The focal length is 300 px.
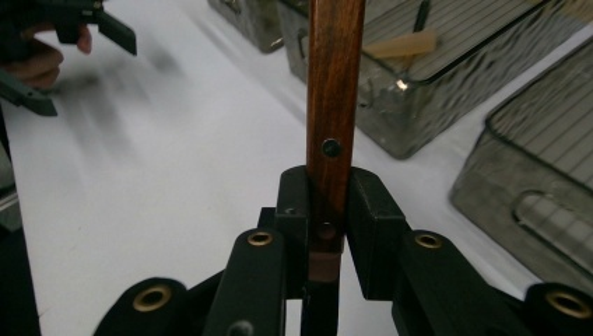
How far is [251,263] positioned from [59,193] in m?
0.279

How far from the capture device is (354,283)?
184 mm

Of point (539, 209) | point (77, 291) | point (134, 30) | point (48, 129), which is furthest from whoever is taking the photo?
point (134, 30)

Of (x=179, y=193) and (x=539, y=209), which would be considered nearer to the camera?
(x=539, y=209)

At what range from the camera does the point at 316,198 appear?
0.085m

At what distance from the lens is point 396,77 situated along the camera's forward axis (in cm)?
17.2

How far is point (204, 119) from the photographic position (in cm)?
28.1

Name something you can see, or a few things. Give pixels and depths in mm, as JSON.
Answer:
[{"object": "handle", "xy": [334, 105], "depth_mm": 79}]

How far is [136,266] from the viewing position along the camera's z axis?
212 mm

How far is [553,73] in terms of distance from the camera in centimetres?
16.1

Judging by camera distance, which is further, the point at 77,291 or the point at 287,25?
the point at 287,25

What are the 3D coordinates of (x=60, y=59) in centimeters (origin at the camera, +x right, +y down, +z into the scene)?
(-24.0, -11.2, 30.8)

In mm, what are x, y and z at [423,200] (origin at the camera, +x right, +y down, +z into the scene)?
(87, 22, 206)

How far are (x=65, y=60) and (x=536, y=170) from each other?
0.481 m

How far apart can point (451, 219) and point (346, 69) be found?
161mm

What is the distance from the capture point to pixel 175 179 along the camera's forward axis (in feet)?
0.812

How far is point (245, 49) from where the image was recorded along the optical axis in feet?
1.081

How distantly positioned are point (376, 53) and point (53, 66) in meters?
0.319
